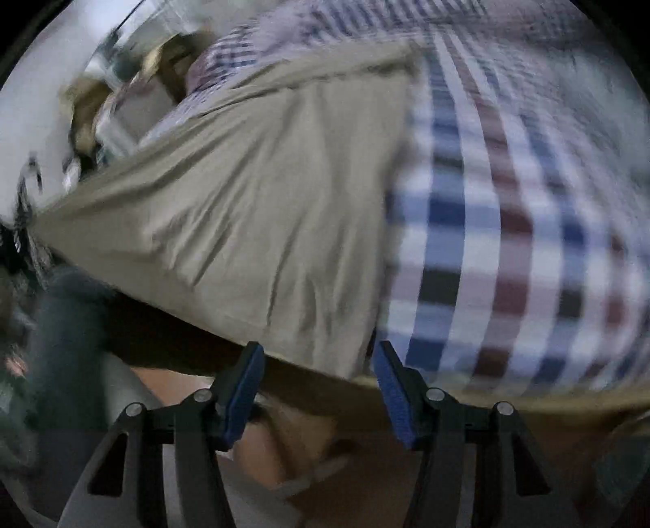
Tell me how far into the scene the checked bedspread near <488, 252> sits, measured from the camera.
about 4.3 inches

Is the point at <224, 422> more remote from the camera than the point at <161, 115>? Yes or no?
no

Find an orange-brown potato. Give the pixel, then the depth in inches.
not in view

Judging from the image, how far is the point at <211, 105> from the point at <304, 93>?
about 9.3 inches

